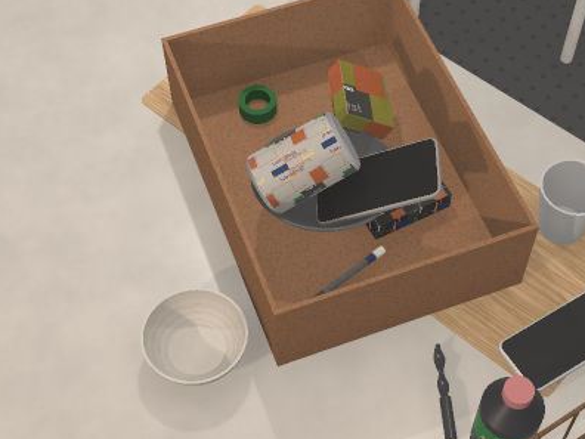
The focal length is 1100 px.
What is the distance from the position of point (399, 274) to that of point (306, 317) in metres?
0.107

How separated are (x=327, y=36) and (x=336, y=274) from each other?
330 mm

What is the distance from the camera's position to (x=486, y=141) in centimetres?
122.9

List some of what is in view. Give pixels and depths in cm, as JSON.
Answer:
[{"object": "box", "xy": [361, 99], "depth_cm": 130.9}, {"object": "phone", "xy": [566, 339], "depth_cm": 121.6}]

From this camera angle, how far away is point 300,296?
125.8 centimetres

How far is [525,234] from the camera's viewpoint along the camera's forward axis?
1.167 m

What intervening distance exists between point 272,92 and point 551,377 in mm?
500

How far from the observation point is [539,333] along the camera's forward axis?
1221 millimetres

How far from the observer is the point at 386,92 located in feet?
4.403

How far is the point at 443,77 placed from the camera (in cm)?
129.3

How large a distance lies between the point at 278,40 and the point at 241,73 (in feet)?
0.215

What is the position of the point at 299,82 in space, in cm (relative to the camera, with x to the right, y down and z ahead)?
(0.9, -17.8, 143.2)

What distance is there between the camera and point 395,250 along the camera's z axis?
1290 mm

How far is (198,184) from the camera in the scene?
1352 millimetres

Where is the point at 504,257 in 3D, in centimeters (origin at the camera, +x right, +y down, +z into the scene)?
(23.2, 4.2, 119.6)
